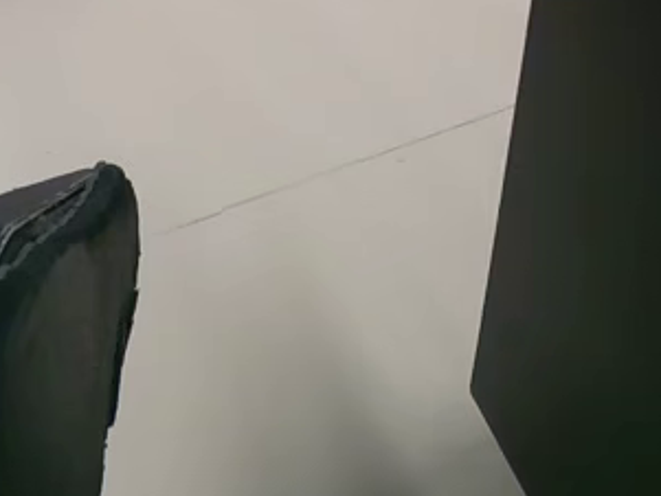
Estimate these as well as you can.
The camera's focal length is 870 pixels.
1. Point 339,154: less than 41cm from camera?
Yes
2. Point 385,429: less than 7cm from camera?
No
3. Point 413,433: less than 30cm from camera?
Yes
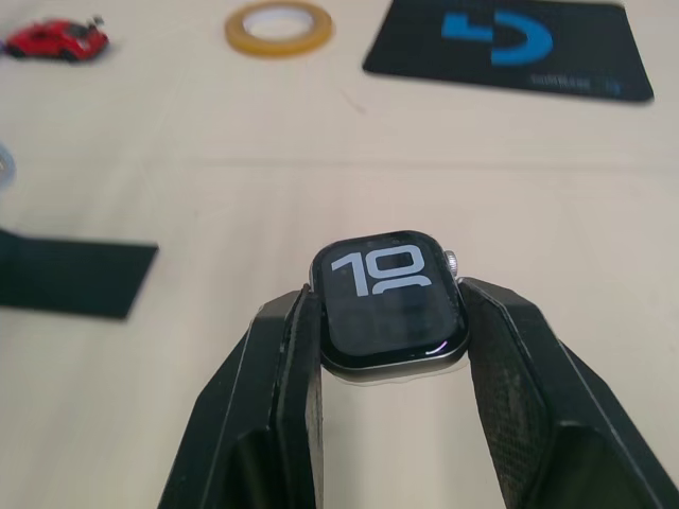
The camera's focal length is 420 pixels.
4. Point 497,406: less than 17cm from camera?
Yes
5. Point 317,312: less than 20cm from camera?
Yes
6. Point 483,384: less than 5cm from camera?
No
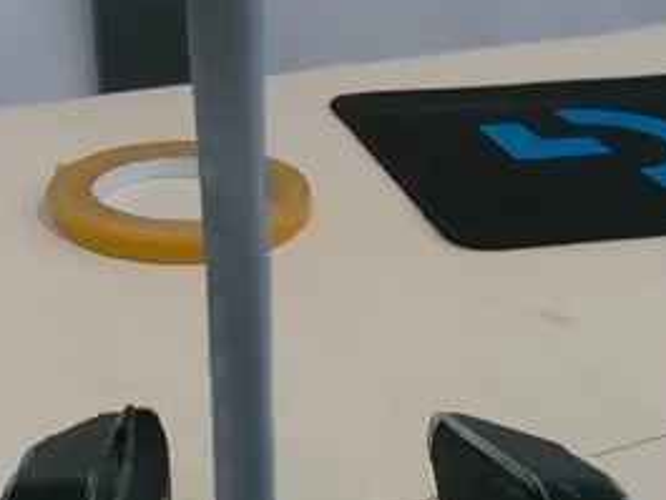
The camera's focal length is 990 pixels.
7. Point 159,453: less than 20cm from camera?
Yes
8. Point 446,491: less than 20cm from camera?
Yes
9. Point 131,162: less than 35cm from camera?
No
